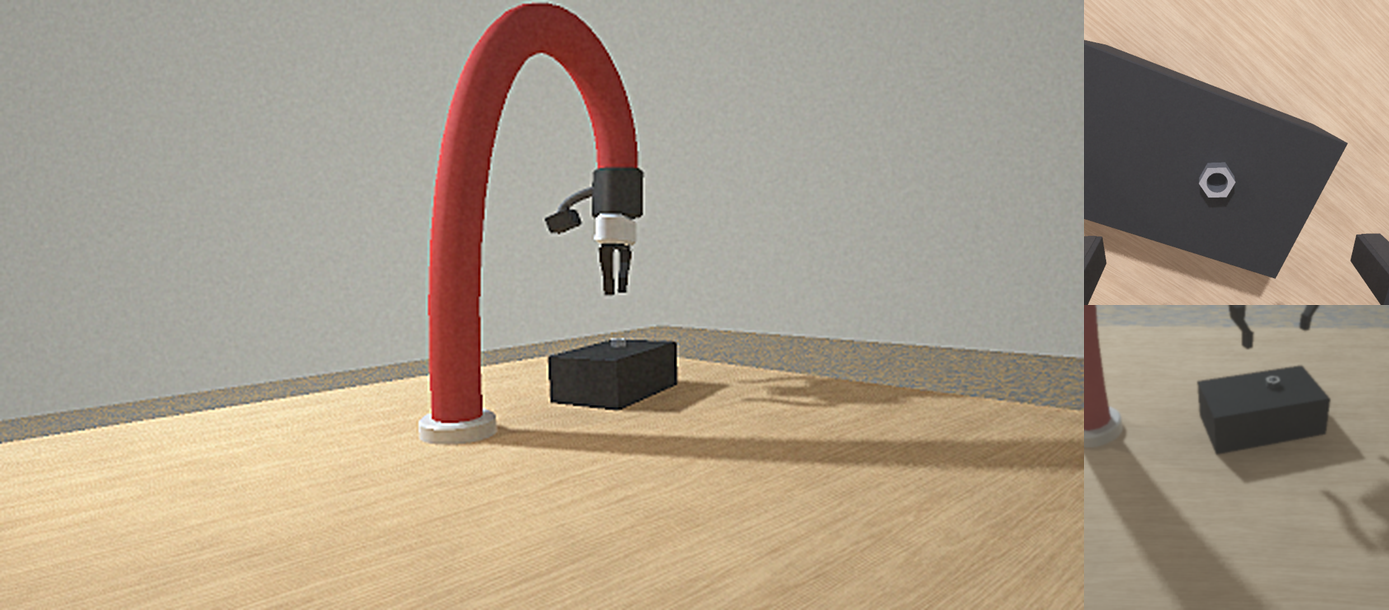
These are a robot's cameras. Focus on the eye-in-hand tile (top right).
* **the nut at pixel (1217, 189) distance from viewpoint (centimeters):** 17.9
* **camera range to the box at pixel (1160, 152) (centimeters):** 17.5
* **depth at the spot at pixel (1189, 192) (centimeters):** 18.5
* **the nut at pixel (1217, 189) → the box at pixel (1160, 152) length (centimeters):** 4.2
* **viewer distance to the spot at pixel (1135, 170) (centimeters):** 17.7
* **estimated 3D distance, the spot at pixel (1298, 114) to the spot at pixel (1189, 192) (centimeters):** 11.5
